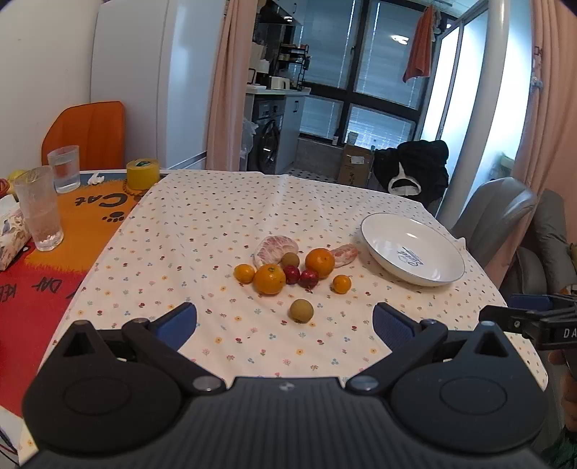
**Question:** Suppose the small tan round fruit seen at column 301, row 311 exactly fills one box and the yellow tape roll exactly fills another. Which box holds the small tan round fruit seen at column 301, row 311, the bigger box or the smaller box?
**Answer:** the smaller box

**Question:** If your eyes travel down the frame, which of the small tan round fruit seen at column 301, row 311 or the yellow tape roll is the final one they meet?
**Answer:** the small tan round fruit

**Question:** Which way would a fan aimed from the yellow tape roll at the small tan round fruit seen at column 301, row 311 push the air, right or left as seen by the camera?
**Answer:** right

**Question:** Suppose the robot picks up the yellow tape roll, then the small tan round fruit seen at column 301, row 311. Which way does its hand move between the picks, left or right?
**Answer:** right

**Question:** Taking min over x of the image's centre point and the white plate seen at column 417, row 254, which would be picked, the object or the centre?
**Answer:** the centre

**Question:** Does the yellow tape roll need a smaller clear spot on the shelf than the small tan round fruit seen at column 301, row 311 before the robot sets it down?
**Answer:** no

